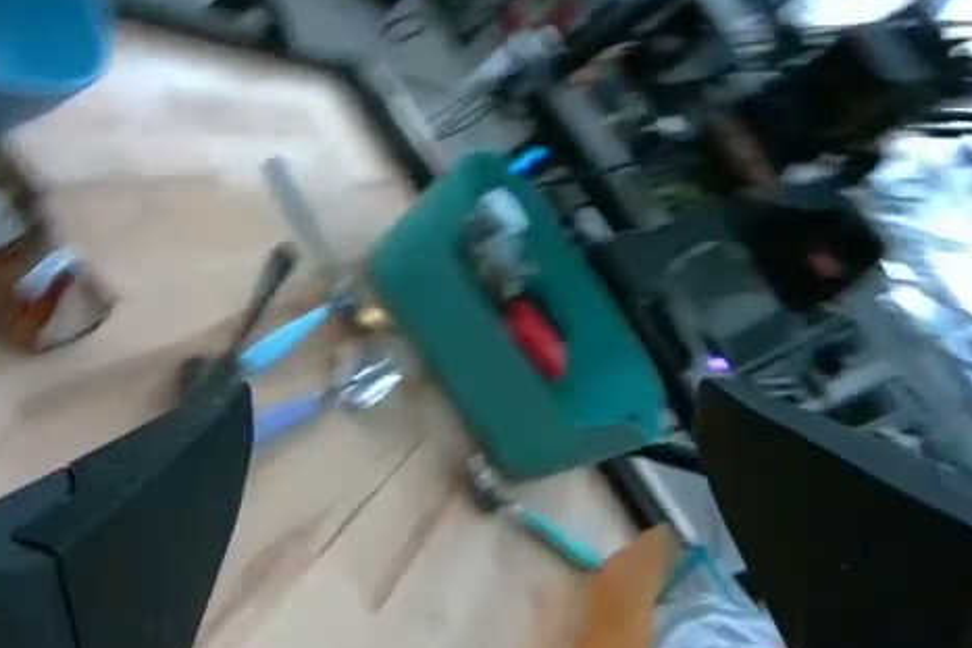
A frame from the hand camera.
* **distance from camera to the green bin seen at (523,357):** 50.7 cm
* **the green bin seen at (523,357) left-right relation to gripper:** right
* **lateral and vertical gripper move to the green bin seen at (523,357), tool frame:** right: 7.0 cm, down: 16.5 cm
